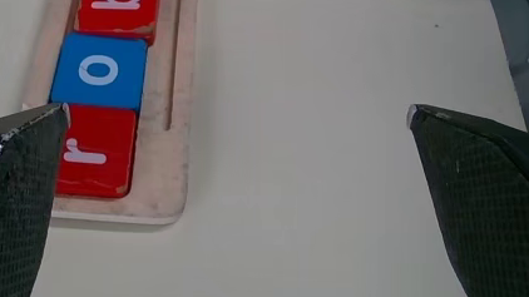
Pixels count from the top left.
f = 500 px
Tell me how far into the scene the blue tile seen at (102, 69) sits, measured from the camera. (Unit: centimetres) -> 17.8 centimetres
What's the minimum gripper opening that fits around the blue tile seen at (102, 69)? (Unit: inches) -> 1.2 inches
